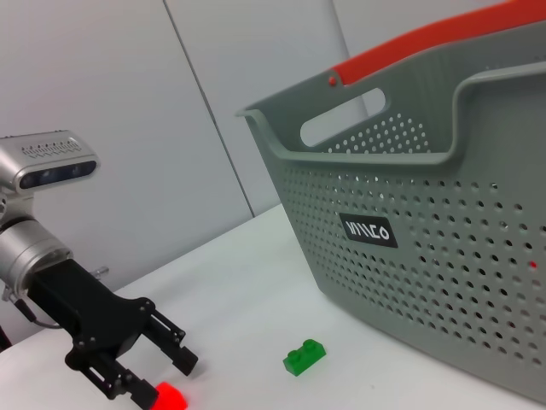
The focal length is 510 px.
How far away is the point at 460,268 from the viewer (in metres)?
0.291

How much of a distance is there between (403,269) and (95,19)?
0.566m

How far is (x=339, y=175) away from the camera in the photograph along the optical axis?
13.59 inches

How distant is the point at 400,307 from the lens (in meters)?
0.362

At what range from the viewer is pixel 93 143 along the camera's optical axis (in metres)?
0.723

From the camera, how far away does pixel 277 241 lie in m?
0.693

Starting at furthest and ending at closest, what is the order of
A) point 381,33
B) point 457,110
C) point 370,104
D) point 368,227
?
point 370,104 → point 381,33 → point 368,227 → point 457,110

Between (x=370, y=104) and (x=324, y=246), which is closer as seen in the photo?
(x=324, y=246)

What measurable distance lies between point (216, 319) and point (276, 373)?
14.4 centimetres

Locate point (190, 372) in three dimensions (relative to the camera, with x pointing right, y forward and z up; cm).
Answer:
(-7.9, 46.9, -14.9)

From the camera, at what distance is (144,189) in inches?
29.92

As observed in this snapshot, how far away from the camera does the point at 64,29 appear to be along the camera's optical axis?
686mm

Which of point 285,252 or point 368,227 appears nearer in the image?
point 368,227

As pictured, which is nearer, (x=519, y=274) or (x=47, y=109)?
(x=519, y=274)

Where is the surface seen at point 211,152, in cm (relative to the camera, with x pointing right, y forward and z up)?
(-10.2, 78.9, 8.3)

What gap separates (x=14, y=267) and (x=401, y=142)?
1.282ft

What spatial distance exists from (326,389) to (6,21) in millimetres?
598

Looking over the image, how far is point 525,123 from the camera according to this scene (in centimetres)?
21.2

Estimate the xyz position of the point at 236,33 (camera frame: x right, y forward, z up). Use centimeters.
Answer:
(-6.1, 77.2, 25.7)

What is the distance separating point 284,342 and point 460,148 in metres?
0.275

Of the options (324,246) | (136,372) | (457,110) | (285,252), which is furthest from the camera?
(285,252)

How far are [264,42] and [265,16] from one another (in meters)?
0.037

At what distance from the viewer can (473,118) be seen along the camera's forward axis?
0.228 meters
